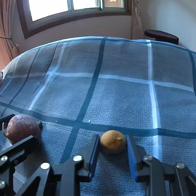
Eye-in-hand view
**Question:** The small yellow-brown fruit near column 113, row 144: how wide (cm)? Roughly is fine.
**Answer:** 3 centimeters

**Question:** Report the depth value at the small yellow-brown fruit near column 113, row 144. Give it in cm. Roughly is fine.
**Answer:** 10 centimeters

